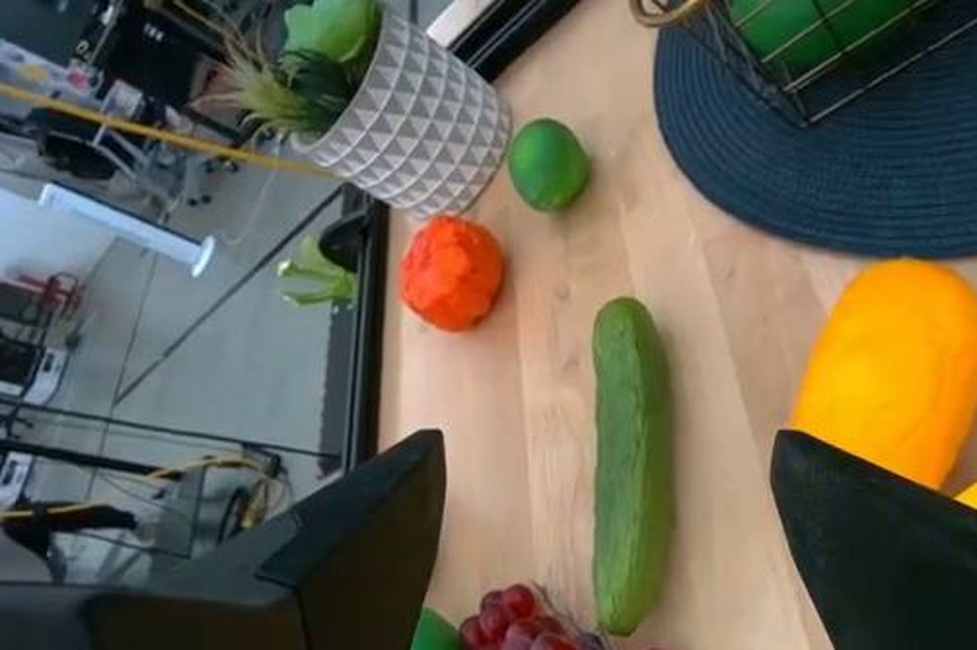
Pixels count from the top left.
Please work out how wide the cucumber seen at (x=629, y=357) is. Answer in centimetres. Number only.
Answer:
3.5
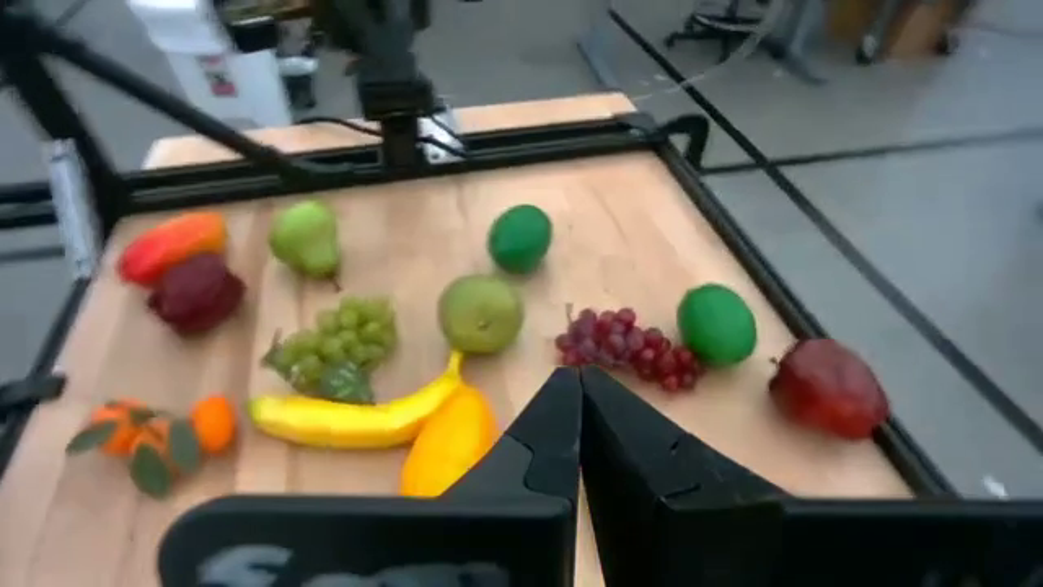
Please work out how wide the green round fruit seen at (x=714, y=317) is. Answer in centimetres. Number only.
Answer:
6.6
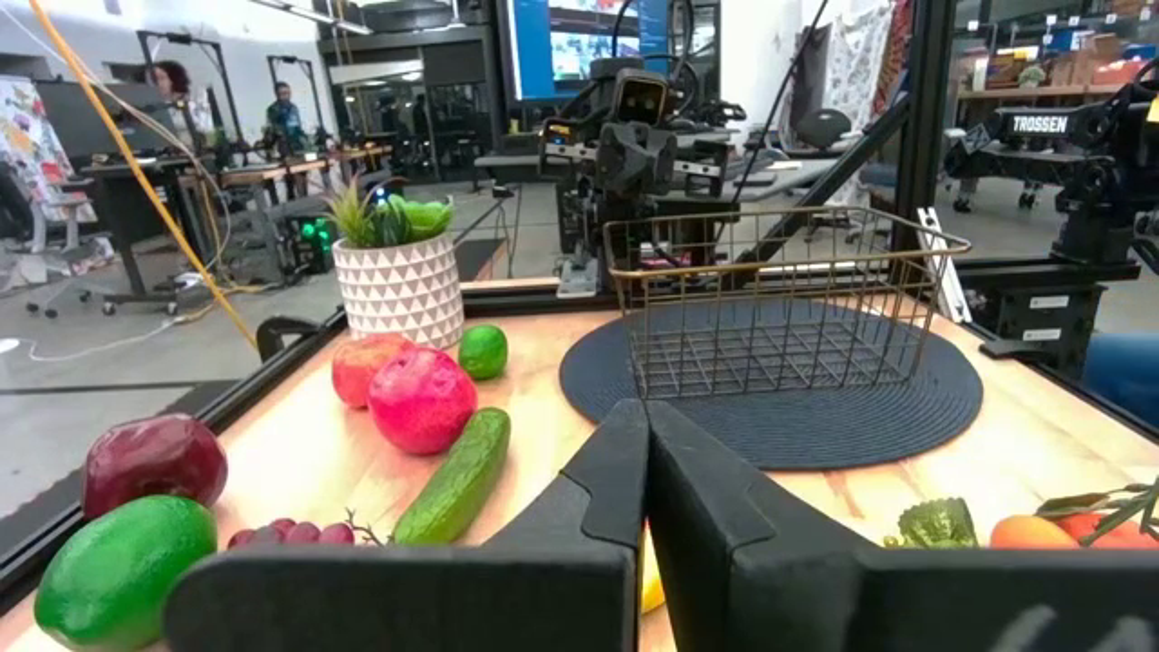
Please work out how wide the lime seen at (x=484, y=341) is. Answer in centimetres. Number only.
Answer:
4.5
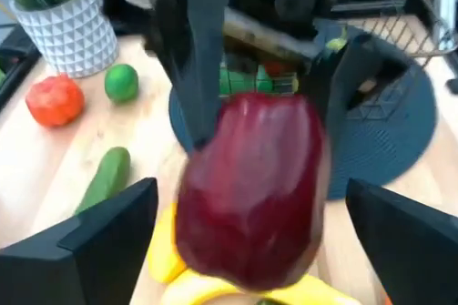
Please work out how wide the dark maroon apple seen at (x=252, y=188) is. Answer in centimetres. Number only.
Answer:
5.4
